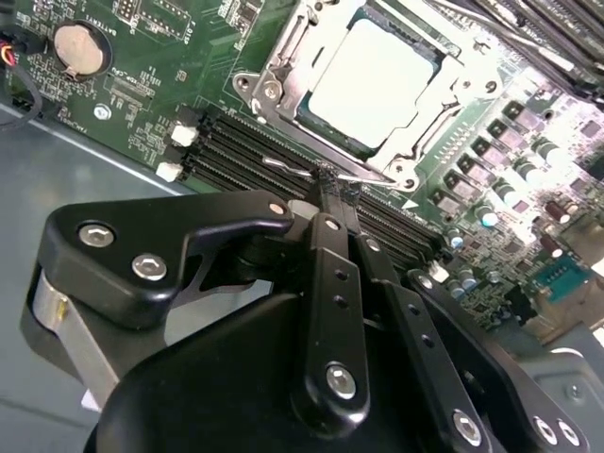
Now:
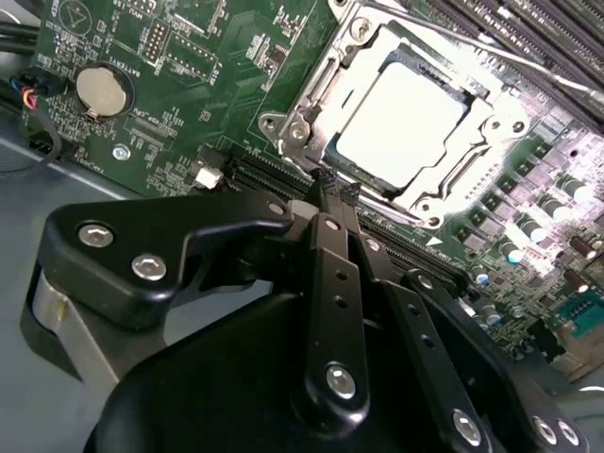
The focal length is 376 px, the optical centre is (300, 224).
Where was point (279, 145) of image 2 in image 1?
[253, 105]
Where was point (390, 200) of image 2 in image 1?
[364, 161]
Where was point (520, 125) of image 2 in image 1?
[493, 85]
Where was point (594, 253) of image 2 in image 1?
[567, 217]
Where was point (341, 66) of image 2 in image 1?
[310, 23]
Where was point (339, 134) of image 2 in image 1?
[310, 93]
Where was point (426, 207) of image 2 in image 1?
[399, 168]
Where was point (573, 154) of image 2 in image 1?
[547, 116]
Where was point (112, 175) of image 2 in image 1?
[95, 134]
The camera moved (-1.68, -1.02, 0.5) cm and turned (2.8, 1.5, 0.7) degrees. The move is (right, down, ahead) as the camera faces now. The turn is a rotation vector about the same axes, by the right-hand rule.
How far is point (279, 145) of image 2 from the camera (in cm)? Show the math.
Match in image 1: (253, 105)
Lens distortion: small
Corrected for the turn = (253, 105) rotated by (-2.8, -1.5, -0.7) degrees = (242, 125)
Disparity in x = 242 - 279 = -37 px
Pixels from centre = 242 - 300 = -58 px
Depth = (focal length × move right - pixels from centre × move ahead) / disparity = (376 × (-1.68) - (-58) × 0.5) / (-37) = (-631.68 - (-29)) / (-37) = -602.68 / (-37) = 16.3 cm
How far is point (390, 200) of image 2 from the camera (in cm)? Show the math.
Match in image 1: (364, 161)
Lens distortion: small
Corrected for the turn = (364, 161) rotated by (-2.8, -1.5, -0.7) degrees = (353, 179)
Disparity in x = 353 - 390 = -37 px
Pixels from centre = 353 - 300 = 53 px
Depth = (focal length × move right - pixels from centre × move ahead) / disparity = (376 × (-1.68) - 53 × 0.5) / (-37) = (-631.68 - 26.5) / (-37) = -658.18 / (-37) = 17.8 cm
